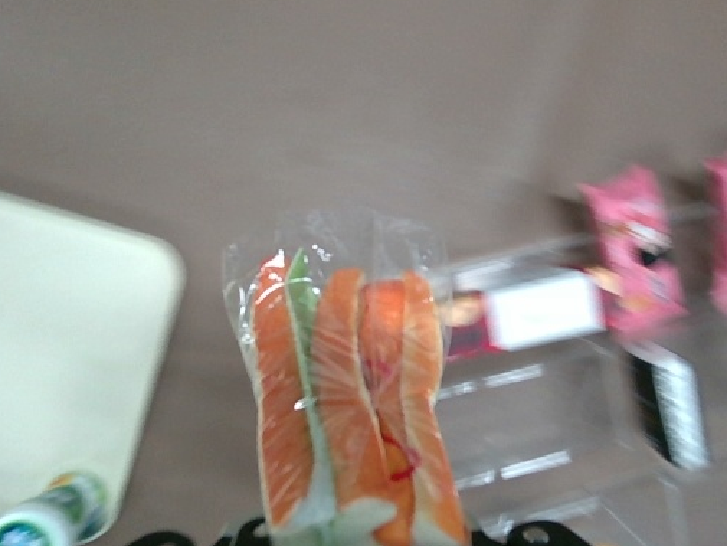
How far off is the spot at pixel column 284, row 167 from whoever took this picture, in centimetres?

~48.9 cm

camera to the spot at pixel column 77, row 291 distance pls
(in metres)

~0.481 m

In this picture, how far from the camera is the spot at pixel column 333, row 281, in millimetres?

~148 mm

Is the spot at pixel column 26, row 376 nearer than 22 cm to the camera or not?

no

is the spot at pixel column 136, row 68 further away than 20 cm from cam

yes

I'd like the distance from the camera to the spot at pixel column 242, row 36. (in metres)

~0.487 m

